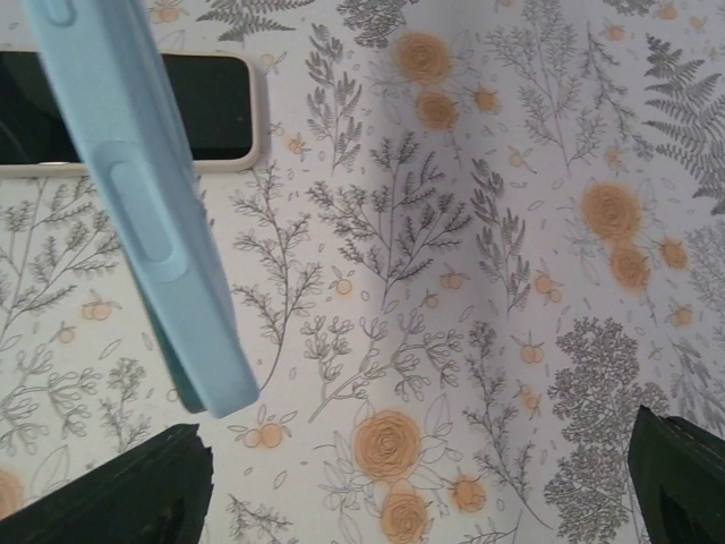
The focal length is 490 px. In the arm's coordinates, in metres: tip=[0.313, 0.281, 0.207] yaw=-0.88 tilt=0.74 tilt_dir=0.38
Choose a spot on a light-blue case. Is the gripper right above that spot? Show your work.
Light-blue case: pixel (100, 59)
Where the gripper would land: (345, 419)
Gap right in the image: about -0.062 m
Gap up in the image: about 0.066 m
Image right, in the arm's axes = (cos(yaw), sin(yaw)) = (cos(-0.88), sin(-0.88)) = (0.637, -0.771)
Image up, in the arm's axes = (-sin(yaw), cos(yaw)) = (0.771, 0.637)
Move = gap right * image right + gap up * image up = -0.062 * (0.637, -0.771) + 0.066 * (0.771, 0.637) = (0.011, 0.090) m
Goal = tip + move = (0.313, 0.281) + (0.011, 0.090) = (0.324, 0.371) m
Distance to move = sqrt(0.011^2 + 0.090^2) = 0.091 m
Lined up (within 0.02 m)? 0.091 >= 0.02, so no
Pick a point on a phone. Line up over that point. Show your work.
Phone: pixel (20, 146)
Where the gripper would land: (345, 419)
Gap right in the image: about -0.184 m
Gap up in the image: about 0.146 m
Image right, in the arm's axes = (cos(yaw), sin(yaw)) = (cos(-0.88), sin(-0.88)) = (0.637, -0.771)
Image up, in the arm's axes = (-sin(yaw), cos(yaw)) = (0.771, 0.637)
Move = gap right * image right + gap up * image up = -0.184 * (0.637, -0.771) + 0.146 * (0.771, 0.637) = (-0.005, 0.235) m
Goal = tip + move = (0.313, 0.281) + (-0.005, 0.235) = (0.308, 0.516) m
Distance to move = sqrt((-0.005)^2 + 0.235^2) = 0.235 m
Lined up to begin with (within 0.02 m)? 0.235 >= 0.02, so no
